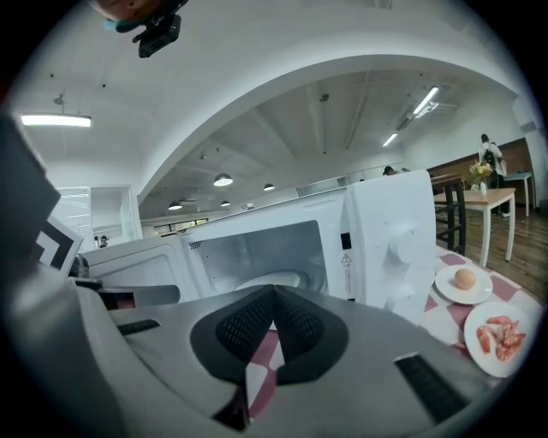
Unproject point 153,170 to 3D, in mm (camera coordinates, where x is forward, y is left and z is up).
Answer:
(1702, 2027, 906)

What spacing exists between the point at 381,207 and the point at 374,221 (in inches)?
0.61

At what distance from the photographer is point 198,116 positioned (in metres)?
1.143

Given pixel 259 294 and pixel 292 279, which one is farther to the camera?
pixel 292 279

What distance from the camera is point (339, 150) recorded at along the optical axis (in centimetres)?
403.3

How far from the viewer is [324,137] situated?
3.264 metres

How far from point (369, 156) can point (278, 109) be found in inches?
148.39

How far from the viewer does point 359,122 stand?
2.554 metres

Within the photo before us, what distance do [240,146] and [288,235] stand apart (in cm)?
347.7

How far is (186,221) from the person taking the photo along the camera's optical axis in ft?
17.094

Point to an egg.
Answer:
(463,281)

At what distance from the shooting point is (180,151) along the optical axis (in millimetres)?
1448

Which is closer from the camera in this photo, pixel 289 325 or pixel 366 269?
pixel 289 325

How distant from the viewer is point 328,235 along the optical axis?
16.0 centimetres

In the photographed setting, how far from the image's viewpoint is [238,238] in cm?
46.8

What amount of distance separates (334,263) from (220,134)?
3264mm

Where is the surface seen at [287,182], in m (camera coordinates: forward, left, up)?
(4.845, -0.647, 1.549)

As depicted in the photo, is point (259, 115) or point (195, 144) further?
point (259, 115)
